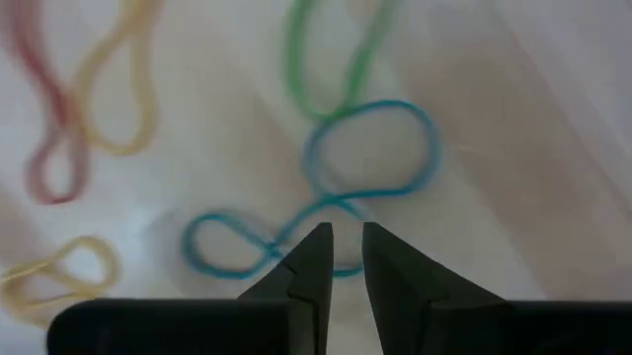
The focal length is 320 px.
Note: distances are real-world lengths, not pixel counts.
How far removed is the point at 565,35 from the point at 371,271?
96 mm

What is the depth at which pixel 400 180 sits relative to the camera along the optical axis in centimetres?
12.1

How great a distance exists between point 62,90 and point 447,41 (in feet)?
0.533

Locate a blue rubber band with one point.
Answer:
(326, 198)

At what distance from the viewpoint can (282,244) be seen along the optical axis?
5.41 inches

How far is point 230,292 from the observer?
5.86 inches

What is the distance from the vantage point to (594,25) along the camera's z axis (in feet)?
0.324

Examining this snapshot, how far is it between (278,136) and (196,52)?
1.84 inches

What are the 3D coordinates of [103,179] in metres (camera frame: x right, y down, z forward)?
(-0.101, 0.000, 0.149)

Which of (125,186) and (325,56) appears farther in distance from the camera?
(125,186)

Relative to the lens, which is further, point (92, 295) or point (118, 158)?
point (92, 295)

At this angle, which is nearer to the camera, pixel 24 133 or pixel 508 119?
pixel 508 119

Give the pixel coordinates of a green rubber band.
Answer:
(331, 59)

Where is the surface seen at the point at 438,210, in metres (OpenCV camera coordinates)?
(0.045, 0.011, 0.121)

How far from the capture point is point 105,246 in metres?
0.158

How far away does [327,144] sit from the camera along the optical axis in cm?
12.4

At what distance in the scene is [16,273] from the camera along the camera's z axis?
17.5 centimetres

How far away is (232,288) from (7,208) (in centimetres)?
12.8

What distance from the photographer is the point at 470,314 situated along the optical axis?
0.046 metres
